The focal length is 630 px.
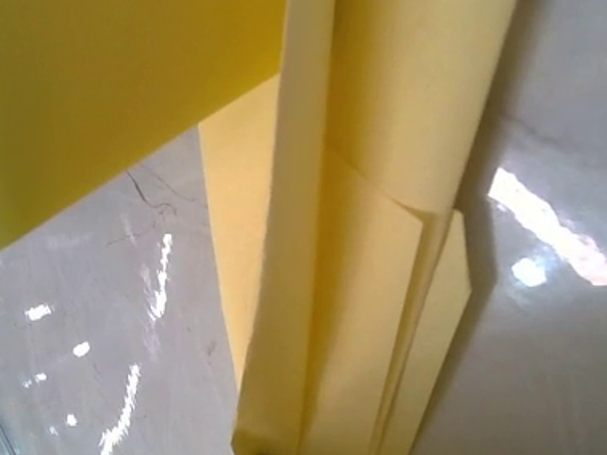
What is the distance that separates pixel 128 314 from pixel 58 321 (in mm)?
41

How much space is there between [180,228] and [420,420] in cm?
4.7

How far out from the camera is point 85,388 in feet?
0.479

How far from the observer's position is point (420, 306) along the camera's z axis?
0.064 m

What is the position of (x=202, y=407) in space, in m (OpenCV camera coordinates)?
(-0.017, 0.031, 0.106)

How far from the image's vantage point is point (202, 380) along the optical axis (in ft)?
0.339

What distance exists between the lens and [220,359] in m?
0.097

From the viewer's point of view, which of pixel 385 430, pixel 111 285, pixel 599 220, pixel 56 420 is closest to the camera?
pixel 599 220

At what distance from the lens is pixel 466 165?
0.191 ft

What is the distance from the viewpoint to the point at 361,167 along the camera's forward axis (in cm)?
6.4

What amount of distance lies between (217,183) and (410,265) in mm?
32

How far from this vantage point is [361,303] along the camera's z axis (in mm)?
68

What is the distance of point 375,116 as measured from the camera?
0.061m

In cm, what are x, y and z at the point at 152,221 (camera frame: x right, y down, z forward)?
(-2.5, -0.1, 10.2)

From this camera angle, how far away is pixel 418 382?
6.7cm

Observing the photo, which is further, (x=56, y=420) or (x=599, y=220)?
(x=56, y=420)

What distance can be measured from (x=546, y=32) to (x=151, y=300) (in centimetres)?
8.0

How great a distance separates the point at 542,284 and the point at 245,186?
38mm

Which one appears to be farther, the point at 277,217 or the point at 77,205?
the point at 77,205

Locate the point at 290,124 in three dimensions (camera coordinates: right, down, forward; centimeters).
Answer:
(-0.1, -1.0, 6.4)

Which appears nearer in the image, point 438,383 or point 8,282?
point 438,383

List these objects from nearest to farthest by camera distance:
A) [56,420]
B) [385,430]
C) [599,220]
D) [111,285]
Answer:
[599,220], [385,430], [111,285], [56,420]
